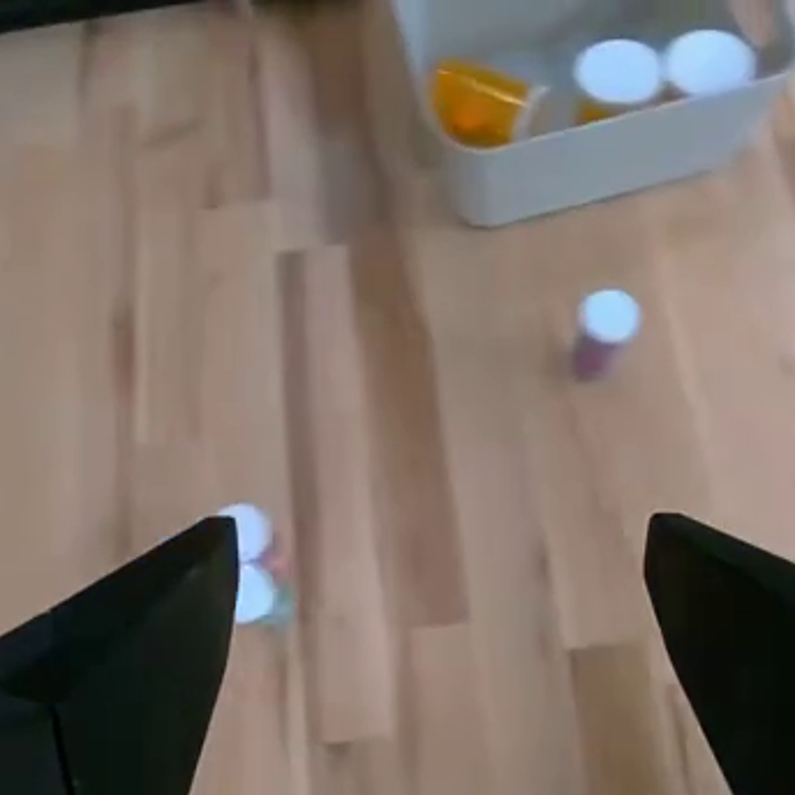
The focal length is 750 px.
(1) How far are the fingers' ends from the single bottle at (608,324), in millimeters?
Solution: Distance is 274 mm.
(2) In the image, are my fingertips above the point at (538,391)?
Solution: No.
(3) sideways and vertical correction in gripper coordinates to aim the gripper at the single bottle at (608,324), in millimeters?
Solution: It's 98 mm right and 28 mm down in the gripper's frame.
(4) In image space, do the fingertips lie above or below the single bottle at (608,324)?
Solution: In the image, the fingertips are below the single bottle at (608,324).
